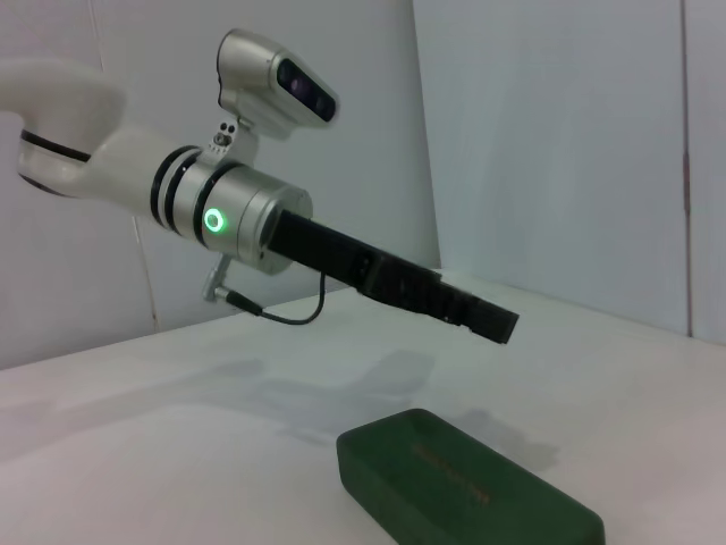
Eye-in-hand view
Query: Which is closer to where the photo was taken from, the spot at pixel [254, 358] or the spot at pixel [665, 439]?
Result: The spot at pixel [665, 439]
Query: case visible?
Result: Yes
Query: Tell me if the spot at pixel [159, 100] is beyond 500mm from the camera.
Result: Yes
